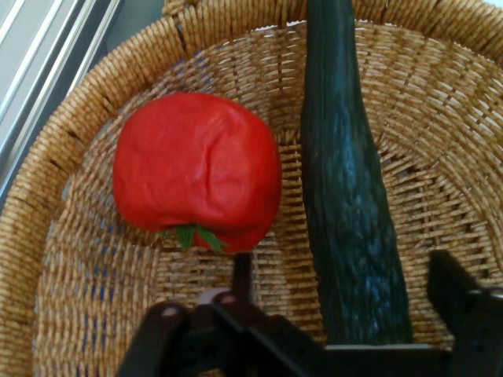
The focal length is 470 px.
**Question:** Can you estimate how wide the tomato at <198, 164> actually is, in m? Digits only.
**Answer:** 0.074

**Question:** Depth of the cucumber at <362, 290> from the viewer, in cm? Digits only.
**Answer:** 18.4

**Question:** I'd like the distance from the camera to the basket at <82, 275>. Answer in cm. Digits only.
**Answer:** 22.5

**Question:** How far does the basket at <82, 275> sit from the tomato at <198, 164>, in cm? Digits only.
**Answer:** 8.3

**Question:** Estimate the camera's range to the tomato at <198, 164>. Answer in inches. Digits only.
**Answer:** 7.6

